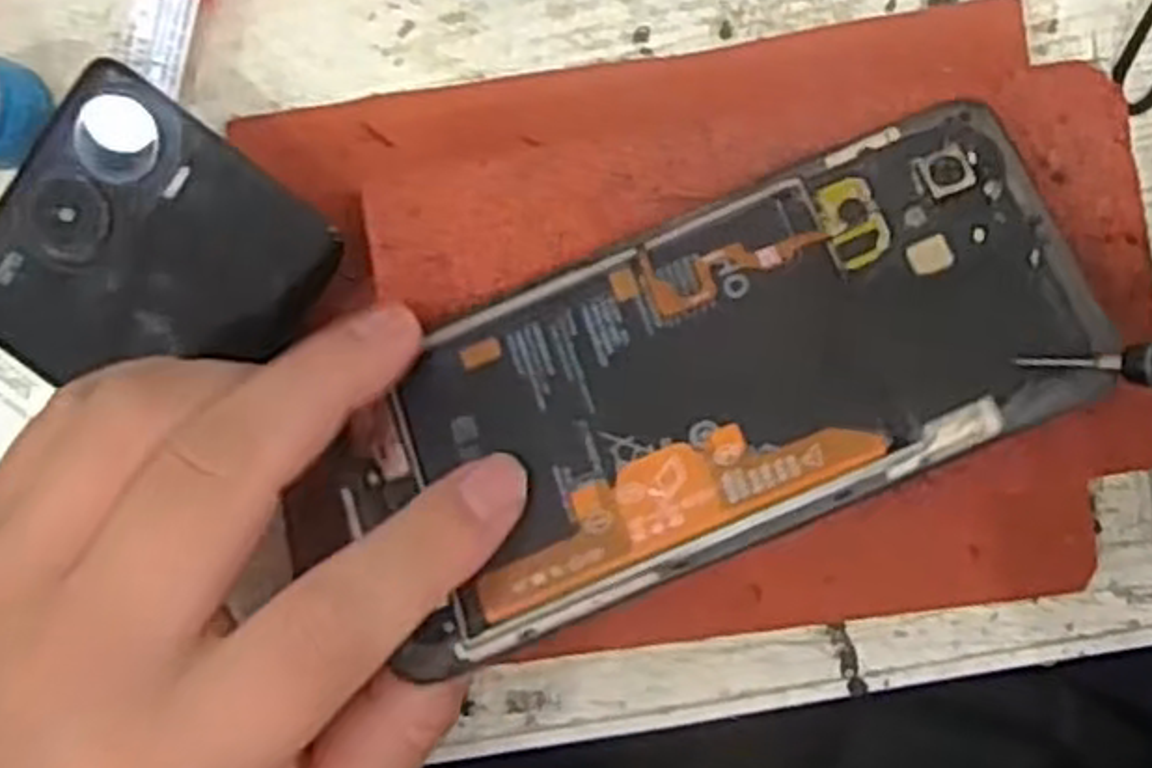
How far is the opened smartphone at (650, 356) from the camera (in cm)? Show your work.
Edge pixels: (296, 570), (1064, 237)
True span across the line of sight: about 17.9 cm
Apparent span = sqrt((1064 - 296)^2 + (570 - 237)^2) = 837 px
Focal length: about 1230 px
Depth = focal length * true span / apparent span = 1230 * 17.9 / 837 = 26.3 cm
